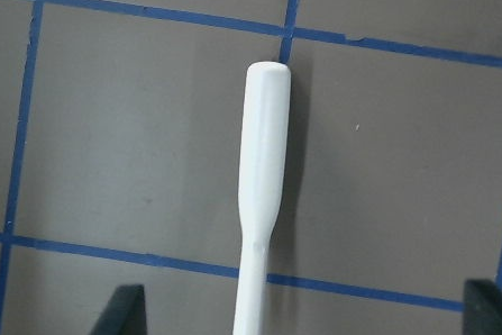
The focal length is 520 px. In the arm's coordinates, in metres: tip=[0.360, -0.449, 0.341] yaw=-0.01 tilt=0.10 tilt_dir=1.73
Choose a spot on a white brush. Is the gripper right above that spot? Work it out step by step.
White brush: at (264, 133)
Spot straight below the gripper: (283, 171)
Error right in the image ≈ -0.016 m
Error up in the image ≈ 0.035 m
Image right, in the arm's axes = (cos(yaw), sin(yaw)) = (cos(-0.01), sin(-0.01)) = (1.000, -0.010)
Image up, in the arm's axes = (-sin(yaw), cos(yaw)) = (0.010, 1.000)
Move = error right * image right + error up * image up = -0.016 * (1.000, -0.010) + 0.035 * (0.010, 1.000) = (-0.016, 0.035) m
Goal = tip + move = (0.360, -0.449) + (-0.016, 0.035) = (0.344, -0.414) m
Length of the move = sqrt((-0.016)^2 + 0.035^2) = 0.038 m
Lined up (within 0.02 m)? 0.038 >= 0.02, so no
